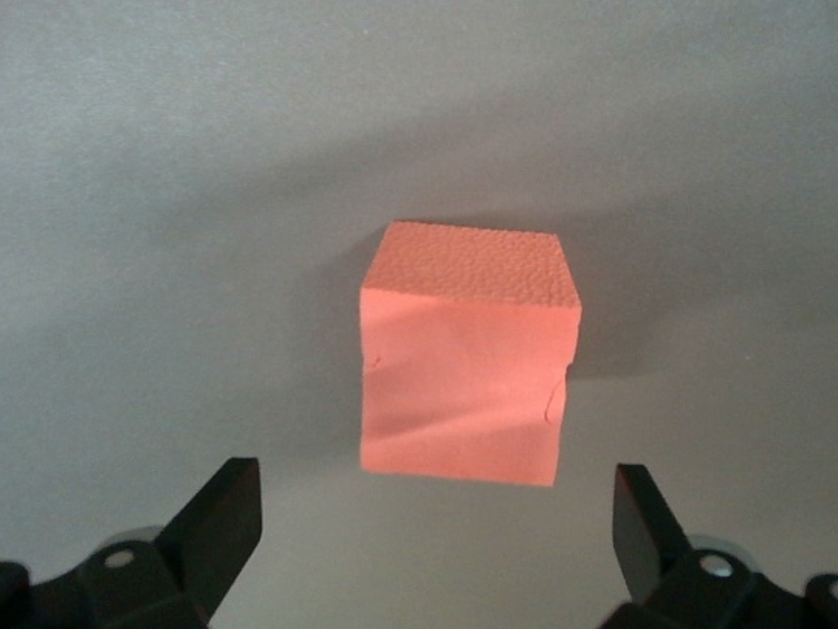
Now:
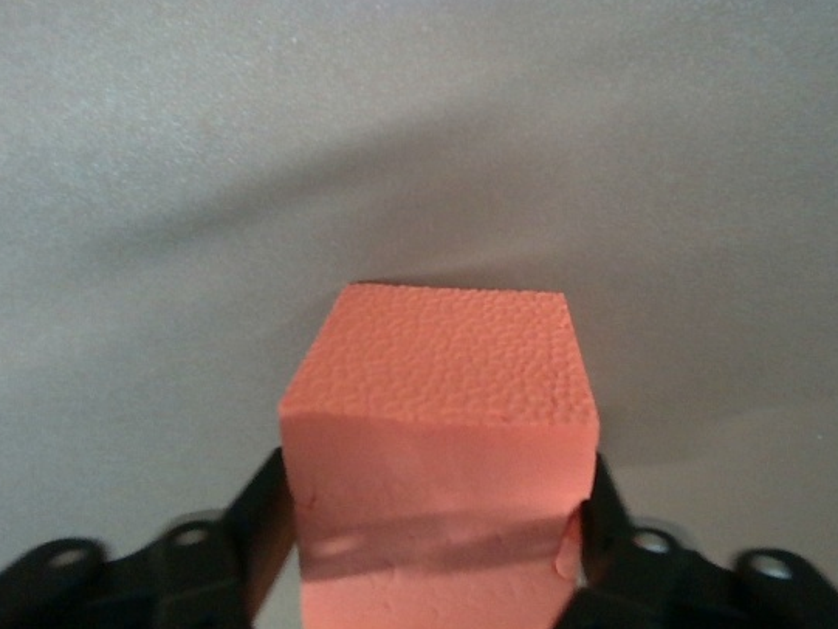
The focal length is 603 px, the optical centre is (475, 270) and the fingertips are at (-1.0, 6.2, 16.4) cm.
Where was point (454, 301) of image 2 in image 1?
[475, 235]
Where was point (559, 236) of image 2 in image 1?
[555, 190]
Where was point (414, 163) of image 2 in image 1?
[446, 135]
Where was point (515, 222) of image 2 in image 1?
[522, 178]
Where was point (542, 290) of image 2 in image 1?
[541, 231]
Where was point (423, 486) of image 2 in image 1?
[456, 350]
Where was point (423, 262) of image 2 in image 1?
[451, 207]
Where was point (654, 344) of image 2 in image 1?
[623, 278]
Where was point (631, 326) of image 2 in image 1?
[606, 262]
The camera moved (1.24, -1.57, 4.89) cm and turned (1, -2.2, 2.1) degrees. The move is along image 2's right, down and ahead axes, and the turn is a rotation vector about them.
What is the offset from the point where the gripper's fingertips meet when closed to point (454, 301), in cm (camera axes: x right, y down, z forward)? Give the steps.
Match in image 1: (475, 235)
Lens distortion: small
With the camera's turn undone = (475, 235) rotated by (-1, 2.2, -2.1) degrees = (497, 245)
Parallax in y = 245 - 301 = -56 px
Pixels from centre = 245 - 270 = -25 px
Depth = (focal length · move down - pixels from centre · move ahead) / parallax = (603 · (-1.57) - (-25) · 4.89) / (-56) = (-946.71 - (-122.25)) / (-56) = -824.46 / (-56) = 14.7 cm
Right of the camera = (x - centre x) · depth / focal length = (454 - 475) · 14.7 / 603 = -0.5 cm
Down from the camera = (y - centre y) · depth / focal length = (301 - 270) · 14.7 / 603 = 0.8 cm
Offset = (right, down, depth) - fingertips = (-0.5, 0.8, 14.7) - (-1.0, 6.2, 16.4) = (0.5, -5.4, -1.7) cm
Would the fingertips close on that exact spot? no
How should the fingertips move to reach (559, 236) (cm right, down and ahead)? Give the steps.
Match in image 1: (555, 190)
Lens distortion: small
With the camera's turn undone = (555, 190) rotated by (-1, 2.2, -2.1) degrees = (576, 197)
Parallax in y = 197 - 236 = -39 px
Pixels from centre = 197 - 270 = -73 px
Depth = (focal length · move down - pixels from centre · move ahead) / parallax = (603 · (-1.57) - (-73) · 4.89) / (-39) = (-946.71 - (-356.97)) / (-39) = -589.74 / (-39) = 15.1 cm
Right of the camera = (x - centre x) · depth / focal length = (559 - 475) · 15.1 / 603 = 2.1 cm
Down from the camera = (y - centre y) · depth / focal length = (236 - 270) · 15.1 / 603 = -0.9 cm
Offset = (right, down, depth) - fingertips = (2.1, -0.9, 15.1) - (-1.0, 6.2, 16.4) = (3.1, -7.1, -1.3) cm
Would the fingertips close on that exact spot? no
